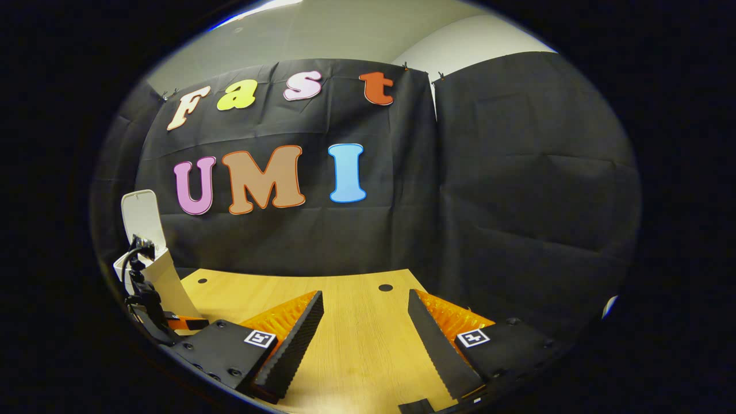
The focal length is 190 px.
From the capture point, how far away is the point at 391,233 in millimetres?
852

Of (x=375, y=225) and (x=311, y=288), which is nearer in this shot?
(x=311, y=288)

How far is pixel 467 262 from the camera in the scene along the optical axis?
0.744 m

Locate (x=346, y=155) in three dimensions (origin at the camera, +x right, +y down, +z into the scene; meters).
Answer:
(-0.069, -0.336, 0.757)

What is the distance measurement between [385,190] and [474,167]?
411 millimetres

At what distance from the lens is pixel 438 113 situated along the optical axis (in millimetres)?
798

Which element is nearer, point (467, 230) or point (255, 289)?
point (255, 289)

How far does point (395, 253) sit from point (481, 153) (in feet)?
2.115

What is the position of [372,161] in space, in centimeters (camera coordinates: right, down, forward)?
(4.4, -31.8, 78.8)

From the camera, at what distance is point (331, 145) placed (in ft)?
2.423

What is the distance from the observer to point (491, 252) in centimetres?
62.5

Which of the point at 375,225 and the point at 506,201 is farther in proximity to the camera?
the point at 375,225

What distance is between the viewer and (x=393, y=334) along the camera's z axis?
1.305ft

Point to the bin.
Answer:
(167, 282)

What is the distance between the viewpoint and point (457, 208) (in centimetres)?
78.9

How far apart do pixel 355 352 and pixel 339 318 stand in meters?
0.149

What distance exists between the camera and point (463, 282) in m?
0.763

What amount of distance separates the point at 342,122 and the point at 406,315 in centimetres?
87.7
